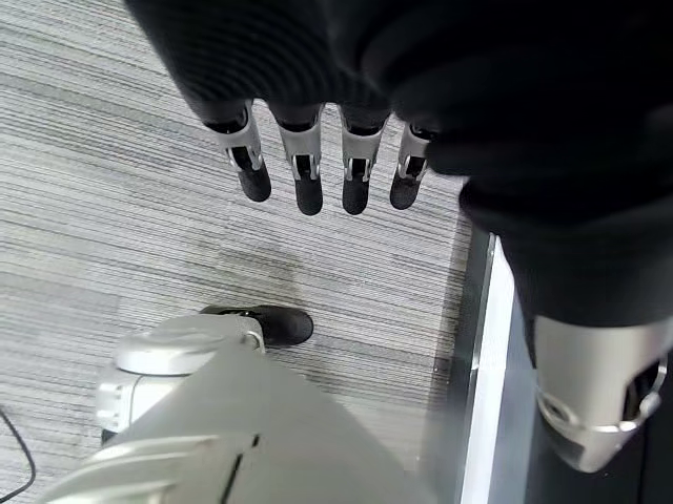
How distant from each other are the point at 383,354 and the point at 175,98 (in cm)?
51.7

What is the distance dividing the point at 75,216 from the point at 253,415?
51.9cm

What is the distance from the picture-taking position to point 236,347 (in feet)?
0.72

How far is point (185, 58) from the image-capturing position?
0.234 feet

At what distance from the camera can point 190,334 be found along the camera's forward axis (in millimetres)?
224

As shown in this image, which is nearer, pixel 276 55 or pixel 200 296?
pixel 276 55

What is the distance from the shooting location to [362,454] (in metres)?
0.09

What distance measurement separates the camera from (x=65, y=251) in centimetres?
45.9

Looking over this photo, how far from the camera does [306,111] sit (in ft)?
0.39

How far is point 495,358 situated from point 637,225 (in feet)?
1.51

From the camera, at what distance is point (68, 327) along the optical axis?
45.5 centimetres

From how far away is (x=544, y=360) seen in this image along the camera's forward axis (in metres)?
0.07

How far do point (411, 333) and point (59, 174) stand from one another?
0.58m

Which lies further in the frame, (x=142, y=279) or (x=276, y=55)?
(x=142, y=279)

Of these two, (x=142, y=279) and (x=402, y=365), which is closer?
(x=142, y=279)

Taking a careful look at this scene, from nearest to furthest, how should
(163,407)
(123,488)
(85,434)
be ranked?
(123,488) < (163,407) < (85,434)

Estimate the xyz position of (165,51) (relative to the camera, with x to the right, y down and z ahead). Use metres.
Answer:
(-0.039, -0.047, 0.071)

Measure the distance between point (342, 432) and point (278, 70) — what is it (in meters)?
0.10

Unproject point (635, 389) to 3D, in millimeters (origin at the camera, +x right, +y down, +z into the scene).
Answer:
(60, 24, 67)

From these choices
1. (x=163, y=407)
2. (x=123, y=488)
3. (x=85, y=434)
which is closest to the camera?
(x=123, y=488)

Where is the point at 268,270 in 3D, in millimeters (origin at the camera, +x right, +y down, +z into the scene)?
(-119, -1, 517)

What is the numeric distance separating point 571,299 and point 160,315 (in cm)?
52.5

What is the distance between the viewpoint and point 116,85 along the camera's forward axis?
485mm
